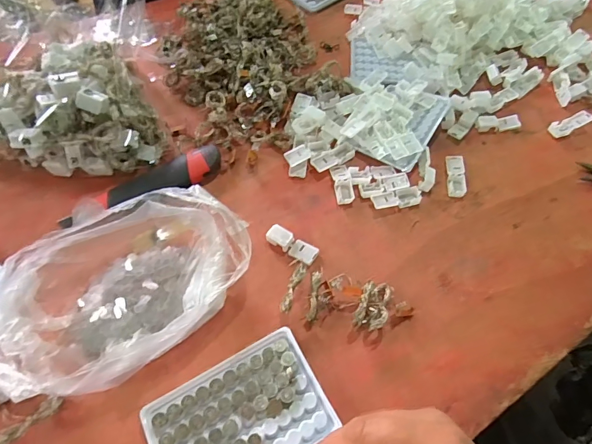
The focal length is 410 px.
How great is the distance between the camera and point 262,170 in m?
0.479

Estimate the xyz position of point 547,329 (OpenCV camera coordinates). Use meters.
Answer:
(0.239, 0.101, 0.378)

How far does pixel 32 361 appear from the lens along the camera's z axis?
1.087ft

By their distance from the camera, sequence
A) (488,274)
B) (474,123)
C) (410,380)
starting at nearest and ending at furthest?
(410,380)
(488,274)
(474,123)

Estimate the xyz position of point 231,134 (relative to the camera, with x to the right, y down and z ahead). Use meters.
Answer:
(-0.076, -0.106, 0.496)

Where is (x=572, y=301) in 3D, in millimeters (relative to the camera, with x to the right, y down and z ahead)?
(274, 79, 390)

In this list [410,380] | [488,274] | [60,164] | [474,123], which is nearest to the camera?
[410,380]

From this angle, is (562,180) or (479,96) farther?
(479,96)

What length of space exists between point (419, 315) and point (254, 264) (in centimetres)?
16.7

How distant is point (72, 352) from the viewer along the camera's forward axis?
1.194ft

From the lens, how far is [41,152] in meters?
0.442

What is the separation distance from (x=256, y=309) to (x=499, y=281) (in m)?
0.241

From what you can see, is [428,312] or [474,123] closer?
[428,312]

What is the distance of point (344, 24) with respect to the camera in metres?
0.613

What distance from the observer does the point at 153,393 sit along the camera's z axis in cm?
35.9

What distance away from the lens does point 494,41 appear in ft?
1.834

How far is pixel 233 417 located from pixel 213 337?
72mm

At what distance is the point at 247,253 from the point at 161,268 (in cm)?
9.6

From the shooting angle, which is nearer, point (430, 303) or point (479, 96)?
point (430, 303)

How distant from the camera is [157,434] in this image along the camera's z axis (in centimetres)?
32.9

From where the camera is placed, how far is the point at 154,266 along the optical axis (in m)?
0.417

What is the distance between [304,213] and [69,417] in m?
0.268

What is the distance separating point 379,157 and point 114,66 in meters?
0.314
